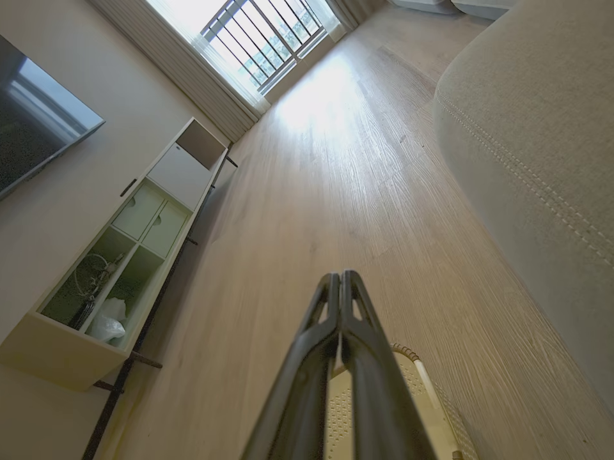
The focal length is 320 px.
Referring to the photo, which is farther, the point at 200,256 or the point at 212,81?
the point at 212,81

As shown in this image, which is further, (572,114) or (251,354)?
(251,354)

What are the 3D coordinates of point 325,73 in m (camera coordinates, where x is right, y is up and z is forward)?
(0.159, 1.284, 2.595)

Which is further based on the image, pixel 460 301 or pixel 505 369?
pixel 460 301

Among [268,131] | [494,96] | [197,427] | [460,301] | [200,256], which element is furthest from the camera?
[268,131]

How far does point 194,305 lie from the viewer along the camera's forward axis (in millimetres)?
1500

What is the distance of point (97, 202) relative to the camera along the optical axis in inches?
74.66

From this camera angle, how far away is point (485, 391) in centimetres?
44.8

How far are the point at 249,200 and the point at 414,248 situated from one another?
133.1cm

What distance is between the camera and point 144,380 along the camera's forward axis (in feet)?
4.537

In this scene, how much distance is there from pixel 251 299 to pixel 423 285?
0.683m

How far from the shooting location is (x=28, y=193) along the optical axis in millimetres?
1637

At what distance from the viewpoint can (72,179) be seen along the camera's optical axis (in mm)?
1860

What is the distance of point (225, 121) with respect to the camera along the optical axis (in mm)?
3429

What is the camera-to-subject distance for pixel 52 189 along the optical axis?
174.1 cm

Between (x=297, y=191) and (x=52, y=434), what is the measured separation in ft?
4.378

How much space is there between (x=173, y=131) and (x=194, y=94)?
0.695m

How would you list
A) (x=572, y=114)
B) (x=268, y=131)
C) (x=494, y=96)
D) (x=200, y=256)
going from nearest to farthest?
(x=572, y=114) → (x=494, y=96) → (x=200, y=256) → (x=268, y=131)

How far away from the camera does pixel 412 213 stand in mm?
810

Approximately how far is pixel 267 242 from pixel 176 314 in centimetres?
62.1

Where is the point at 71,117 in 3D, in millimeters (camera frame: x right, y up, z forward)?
(-1385, 663, 1972)

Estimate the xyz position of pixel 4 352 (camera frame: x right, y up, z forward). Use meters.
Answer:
(-1.065, -0.435, 1.179)

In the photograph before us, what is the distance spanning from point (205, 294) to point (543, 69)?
146.9cm
